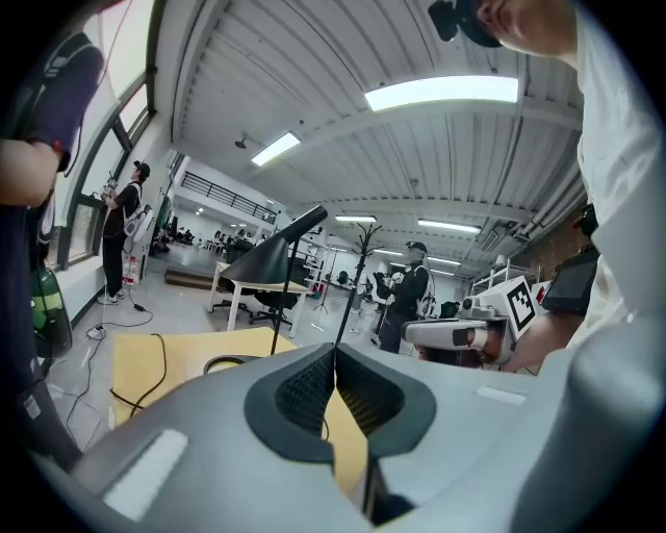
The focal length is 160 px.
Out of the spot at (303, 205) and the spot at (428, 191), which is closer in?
the spot at (428, 191)
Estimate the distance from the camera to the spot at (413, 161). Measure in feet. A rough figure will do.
around 6ft
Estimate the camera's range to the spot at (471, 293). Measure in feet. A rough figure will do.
around 13ft
